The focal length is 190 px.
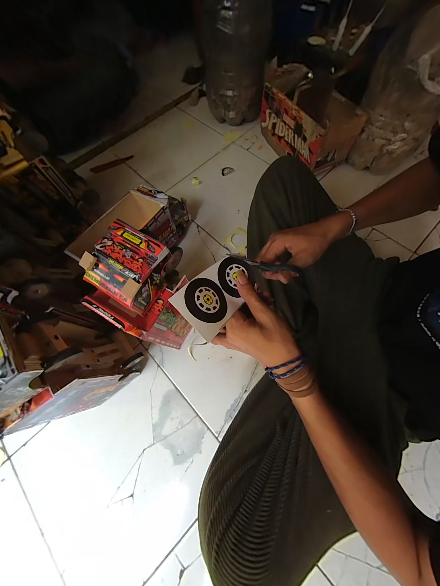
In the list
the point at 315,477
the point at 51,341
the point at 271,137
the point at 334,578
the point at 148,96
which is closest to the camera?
the point at 315,477

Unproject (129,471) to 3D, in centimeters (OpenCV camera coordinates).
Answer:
(-21.6, 42.5, 46.4)

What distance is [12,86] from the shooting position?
622 mm

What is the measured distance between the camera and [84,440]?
19.16 inches

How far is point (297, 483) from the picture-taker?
242mm

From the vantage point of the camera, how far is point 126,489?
1.479 feet

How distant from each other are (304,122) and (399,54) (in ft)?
0.77

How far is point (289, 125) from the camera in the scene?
0.68 meters

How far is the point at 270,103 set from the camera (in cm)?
70.5

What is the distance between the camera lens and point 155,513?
437mm

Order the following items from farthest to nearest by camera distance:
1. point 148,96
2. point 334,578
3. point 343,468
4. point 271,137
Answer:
point 148,96 > point 271,137 > point 334,578 > point 343,468

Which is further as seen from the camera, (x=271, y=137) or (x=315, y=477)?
(x=271, y=137)

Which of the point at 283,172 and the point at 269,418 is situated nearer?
the point at 269,418

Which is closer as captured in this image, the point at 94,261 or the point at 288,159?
the point at 94,261

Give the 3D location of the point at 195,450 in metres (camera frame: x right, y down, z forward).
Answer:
(-0.060, 0.383, 0.473)

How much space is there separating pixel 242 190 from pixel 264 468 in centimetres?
79.6

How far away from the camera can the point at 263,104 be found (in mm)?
740

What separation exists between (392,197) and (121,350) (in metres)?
0.62

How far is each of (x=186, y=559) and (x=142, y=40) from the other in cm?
177.6

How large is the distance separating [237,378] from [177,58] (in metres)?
1.37

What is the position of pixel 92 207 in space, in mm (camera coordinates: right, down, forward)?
(-429, -289, 656)

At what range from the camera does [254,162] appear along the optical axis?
0.79m

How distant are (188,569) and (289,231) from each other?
0.70 meters
